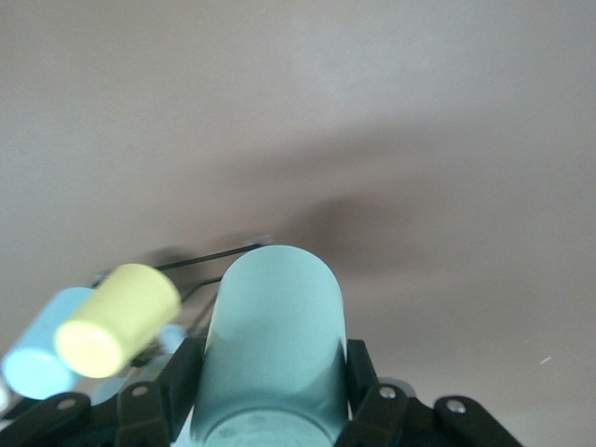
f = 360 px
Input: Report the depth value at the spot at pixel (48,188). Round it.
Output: 0.42 m
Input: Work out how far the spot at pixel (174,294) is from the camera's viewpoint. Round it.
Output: 0.36 m
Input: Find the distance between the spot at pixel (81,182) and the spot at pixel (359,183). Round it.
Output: 0.32 m
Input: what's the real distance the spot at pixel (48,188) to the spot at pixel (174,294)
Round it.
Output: 0.22 m
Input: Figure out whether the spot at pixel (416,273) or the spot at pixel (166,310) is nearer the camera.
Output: the spot at pixel (166,310)
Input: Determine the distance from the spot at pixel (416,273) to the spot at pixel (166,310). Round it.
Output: 0.26 m
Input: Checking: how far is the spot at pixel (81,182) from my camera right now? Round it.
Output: 0.42 m
